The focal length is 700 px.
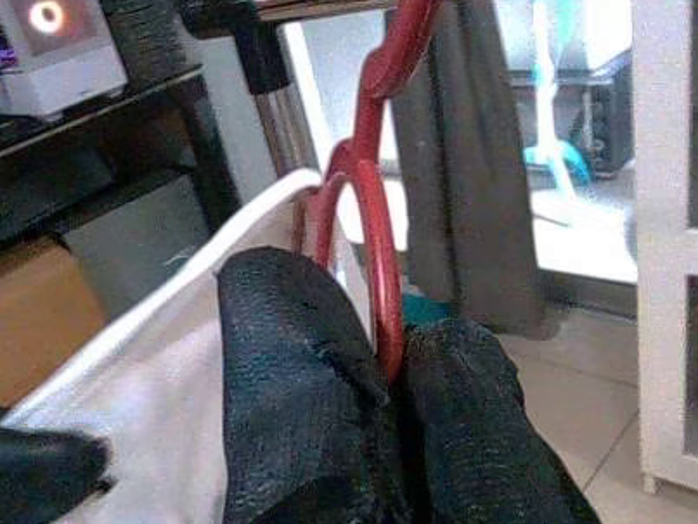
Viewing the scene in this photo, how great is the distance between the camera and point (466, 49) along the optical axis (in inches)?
45.51

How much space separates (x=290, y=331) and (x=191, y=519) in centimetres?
14.0

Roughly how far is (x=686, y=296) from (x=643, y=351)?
0.335 ft

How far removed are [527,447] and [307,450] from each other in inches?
0.89

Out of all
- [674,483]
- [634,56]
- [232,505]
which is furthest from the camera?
[674,483]

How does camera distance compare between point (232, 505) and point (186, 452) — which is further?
point (186, 452)

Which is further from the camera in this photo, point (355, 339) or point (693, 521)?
point (693, 521)

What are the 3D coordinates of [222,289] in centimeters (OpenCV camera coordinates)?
(-1.6, 0.3, 8.4)

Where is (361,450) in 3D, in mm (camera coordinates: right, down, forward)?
(1, 17, 61)

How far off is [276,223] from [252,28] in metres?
0.23

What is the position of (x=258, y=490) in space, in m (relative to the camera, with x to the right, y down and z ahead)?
(-0.008, 0.020, 0.060)

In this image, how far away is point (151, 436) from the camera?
0.587 feet

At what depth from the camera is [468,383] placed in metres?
0.08

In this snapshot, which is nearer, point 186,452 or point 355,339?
point 355,339

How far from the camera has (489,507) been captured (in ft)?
0.20

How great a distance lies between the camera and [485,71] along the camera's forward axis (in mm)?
1167

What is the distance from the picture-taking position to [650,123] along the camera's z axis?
2.643 feet

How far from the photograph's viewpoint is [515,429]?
0.229ft

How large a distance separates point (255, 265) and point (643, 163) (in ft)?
2.74

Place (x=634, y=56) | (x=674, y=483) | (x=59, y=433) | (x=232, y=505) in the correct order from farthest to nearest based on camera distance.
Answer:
(x=674, y=483), (x=634, y=56), (x=59, y=433), (x=232, y=505)

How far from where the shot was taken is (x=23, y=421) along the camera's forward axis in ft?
0.53

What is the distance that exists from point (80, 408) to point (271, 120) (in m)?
0.24

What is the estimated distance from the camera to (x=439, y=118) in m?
1.25
